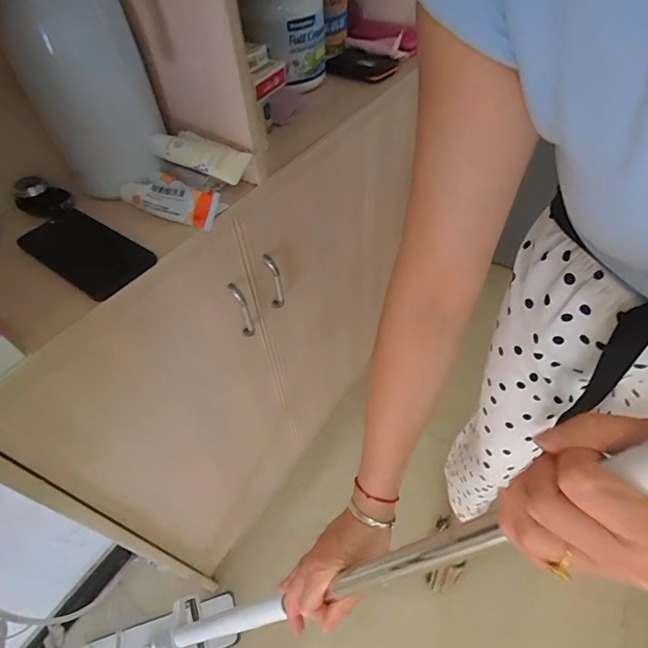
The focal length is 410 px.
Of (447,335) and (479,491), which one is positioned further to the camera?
(479,491)

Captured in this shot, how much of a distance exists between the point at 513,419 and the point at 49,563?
0.963m

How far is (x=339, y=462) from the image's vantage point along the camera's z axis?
3.888 ft

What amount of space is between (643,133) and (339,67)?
2.273ft

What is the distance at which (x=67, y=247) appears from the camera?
1.644 feet

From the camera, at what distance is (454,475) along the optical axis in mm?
885

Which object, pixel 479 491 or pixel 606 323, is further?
pixel 479 491

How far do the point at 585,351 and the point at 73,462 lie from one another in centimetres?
59.4

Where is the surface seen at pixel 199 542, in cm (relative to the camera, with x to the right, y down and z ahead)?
(-25.5, 44.8, 83.6)

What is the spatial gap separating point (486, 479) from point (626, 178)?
611 millimetres

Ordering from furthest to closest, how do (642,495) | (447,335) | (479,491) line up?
(479,491) > (447,335) > (642,495)

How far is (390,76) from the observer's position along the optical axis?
2.412 feet

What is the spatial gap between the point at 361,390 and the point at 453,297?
0.944 meters

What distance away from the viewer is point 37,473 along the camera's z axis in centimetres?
43.9

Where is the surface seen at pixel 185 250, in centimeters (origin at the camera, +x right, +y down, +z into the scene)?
(-15.9, -8.5, 46.9)

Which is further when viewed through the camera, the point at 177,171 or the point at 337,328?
the point at 337,328

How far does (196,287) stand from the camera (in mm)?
537

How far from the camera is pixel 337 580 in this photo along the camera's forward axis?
0.387 m

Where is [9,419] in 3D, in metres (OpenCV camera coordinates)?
(-0.299, 0.090, 0.389)

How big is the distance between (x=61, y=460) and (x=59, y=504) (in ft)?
0.197

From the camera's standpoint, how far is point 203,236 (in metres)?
0.486

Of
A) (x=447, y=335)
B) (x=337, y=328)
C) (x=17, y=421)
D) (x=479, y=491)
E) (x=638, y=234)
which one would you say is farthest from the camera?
(x=337, y=328)

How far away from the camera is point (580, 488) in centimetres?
19.3
